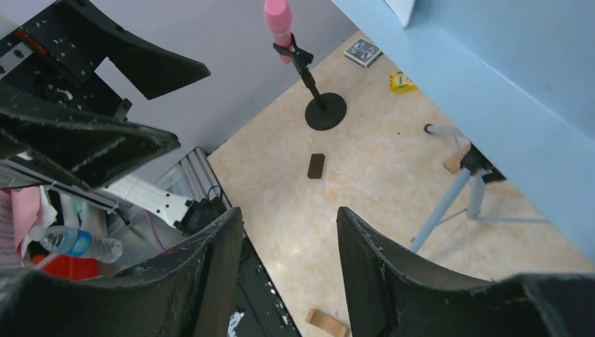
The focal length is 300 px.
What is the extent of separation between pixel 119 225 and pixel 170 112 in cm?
38.2

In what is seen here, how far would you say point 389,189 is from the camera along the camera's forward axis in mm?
625

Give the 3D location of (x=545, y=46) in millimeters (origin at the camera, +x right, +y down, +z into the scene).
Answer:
(99, -50, 120)

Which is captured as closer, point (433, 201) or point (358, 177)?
point (433, 201)

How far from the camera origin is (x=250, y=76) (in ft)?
2.797

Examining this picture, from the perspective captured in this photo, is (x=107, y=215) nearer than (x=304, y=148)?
No

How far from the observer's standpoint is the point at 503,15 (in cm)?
13.0

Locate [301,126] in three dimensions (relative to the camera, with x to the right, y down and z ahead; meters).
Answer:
(0.009, -0.114, 0.794)

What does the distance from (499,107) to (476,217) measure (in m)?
0.443

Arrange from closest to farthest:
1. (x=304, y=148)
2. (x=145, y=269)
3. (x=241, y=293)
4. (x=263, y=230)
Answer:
(x=145, y=269)
(x=241, y=293)
(x=263, y=230)
(x=304, y=148)

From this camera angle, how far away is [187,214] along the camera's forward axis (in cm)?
61.3

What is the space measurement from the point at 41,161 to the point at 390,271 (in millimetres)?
227

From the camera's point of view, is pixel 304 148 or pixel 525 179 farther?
pixel 304 148

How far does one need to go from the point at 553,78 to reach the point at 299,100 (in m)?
0.737

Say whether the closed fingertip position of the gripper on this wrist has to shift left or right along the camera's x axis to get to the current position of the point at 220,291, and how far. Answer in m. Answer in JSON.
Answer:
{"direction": "left", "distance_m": 0.022}

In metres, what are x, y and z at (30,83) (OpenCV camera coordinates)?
(-0.197, -0.064, 0.221)

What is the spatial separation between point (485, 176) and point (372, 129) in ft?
1.304

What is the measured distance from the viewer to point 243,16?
733mm

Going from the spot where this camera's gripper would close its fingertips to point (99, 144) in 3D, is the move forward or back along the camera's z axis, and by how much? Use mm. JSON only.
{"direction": "forward", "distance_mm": 55}

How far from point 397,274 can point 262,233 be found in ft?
2.131

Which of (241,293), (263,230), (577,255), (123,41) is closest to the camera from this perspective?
(123,41)

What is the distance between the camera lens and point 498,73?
14.5 centimetres

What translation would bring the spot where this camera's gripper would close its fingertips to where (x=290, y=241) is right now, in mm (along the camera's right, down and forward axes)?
(-11, 134, 514)

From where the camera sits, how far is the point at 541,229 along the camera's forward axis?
1.616ft

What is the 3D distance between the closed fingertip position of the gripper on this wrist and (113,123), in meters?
0.137

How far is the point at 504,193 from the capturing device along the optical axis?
53.8cm

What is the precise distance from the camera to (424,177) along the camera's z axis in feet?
1.994
